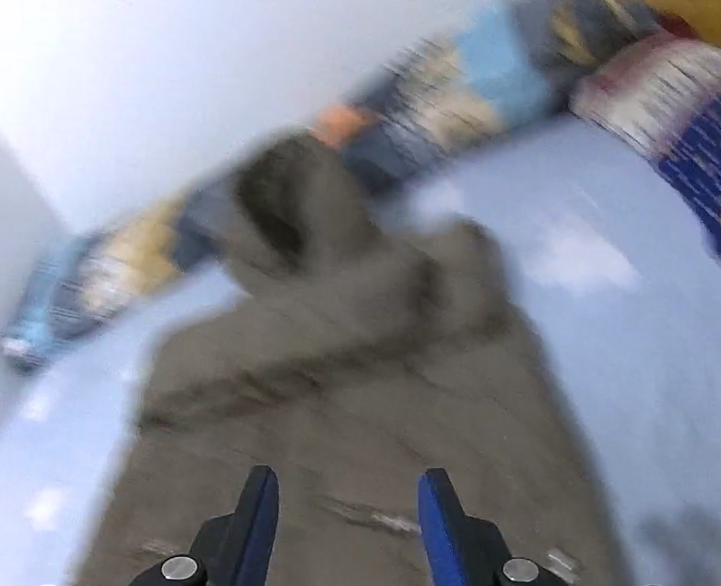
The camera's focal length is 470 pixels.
The distance from the camera to the spot at pixel (70, 84) is 1160 millimetres.
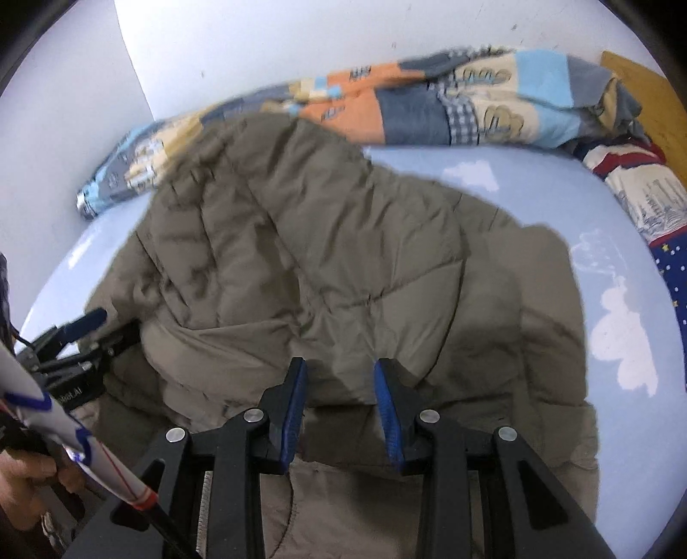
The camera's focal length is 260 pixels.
The distance from the camera to the spot at pixel (320, 365) is 122 millimetres.
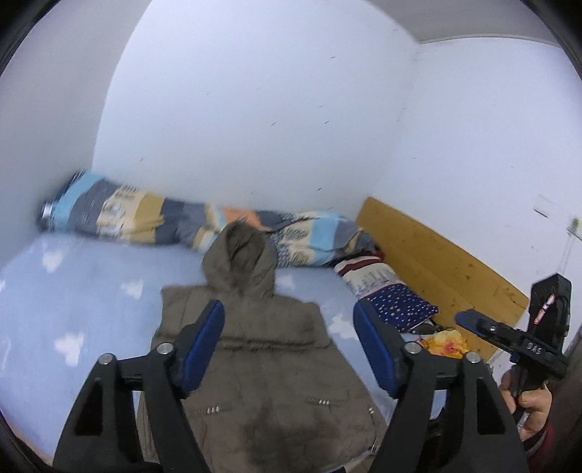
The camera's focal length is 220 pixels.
The distance from the camera to the spot at pixel (228, 330) is 493 millimetres.
